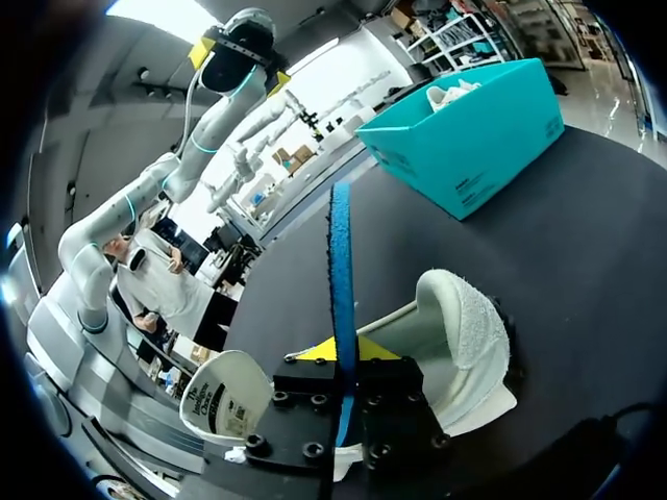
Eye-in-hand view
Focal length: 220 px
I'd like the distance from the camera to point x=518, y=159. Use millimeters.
217 mm
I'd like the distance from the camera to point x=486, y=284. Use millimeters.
183 mm
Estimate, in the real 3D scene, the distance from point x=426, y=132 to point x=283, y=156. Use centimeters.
427.9 cm
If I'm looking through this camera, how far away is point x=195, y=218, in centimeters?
390.9 cm
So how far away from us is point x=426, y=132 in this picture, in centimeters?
19.4 cm
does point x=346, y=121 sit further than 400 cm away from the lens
nope
